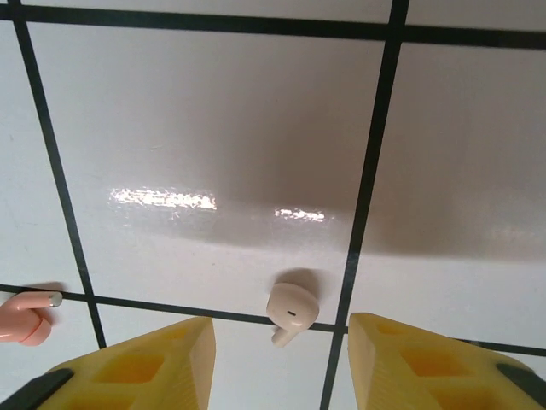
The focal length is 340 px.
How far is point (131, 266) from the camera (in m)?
0.12
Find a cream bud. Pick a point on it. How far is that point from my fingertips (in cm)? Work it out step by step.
Where the fingertips would meet: pixel (280, 333), depth ≈ 9.3 cm
Cream bud: pixel (292, 309), depth ≈ 11.9 cm
Forward = object depth − fingertip depth = 11.9 − 9.3 = 2.6 cm
Right of the fingertips ≈ 0.5 cm
Down from the fingertips ≈ 0.1 cm
Distance = √(forward² + right² + down²) = √(2.6² + 0.5² + 0.1²) = 2.6 cm
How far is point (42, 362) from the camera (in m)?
0.16
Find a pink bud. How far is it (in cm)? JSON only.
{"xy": [25, 314], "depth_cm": 13.4}
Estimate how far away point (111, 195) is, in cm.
11.2
